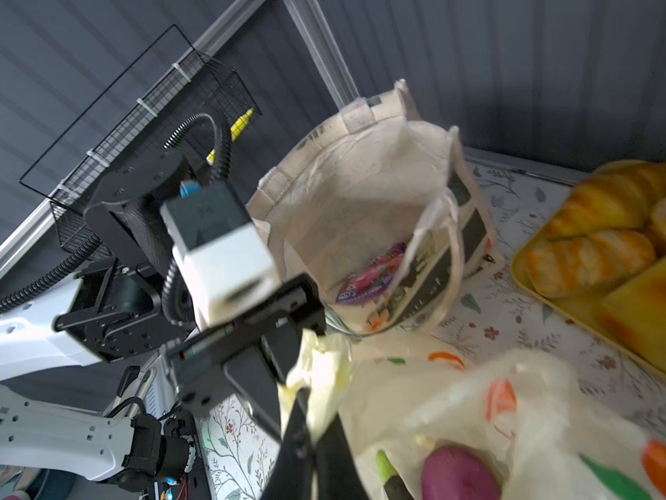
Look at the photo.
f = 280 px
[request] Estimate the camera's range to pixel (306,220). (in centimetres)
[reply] About 43.2 centimetres.
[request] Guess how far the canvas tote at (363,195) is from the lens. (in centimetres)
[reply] Around 46.0 centimetres.
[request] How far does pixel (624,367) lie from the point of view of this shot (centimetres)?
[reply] About 31.4 centimetres from the camera.
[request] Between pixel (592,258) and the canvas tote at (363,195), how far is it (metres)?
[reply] Somewhere around 0.290 metres.
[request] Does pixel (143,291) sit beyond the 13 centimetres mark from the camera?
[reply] Yes
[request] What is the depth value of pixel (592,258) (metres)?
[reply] About 0.333 metres from the camera.
